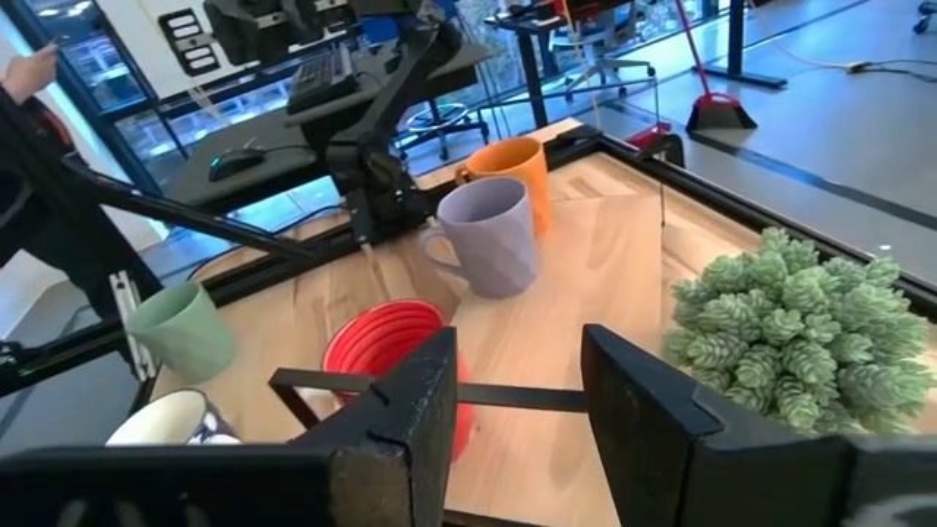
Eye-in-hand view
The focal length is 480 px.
(1) how long the pale green mug seen at (177,327) is?
Solution: 121 mm
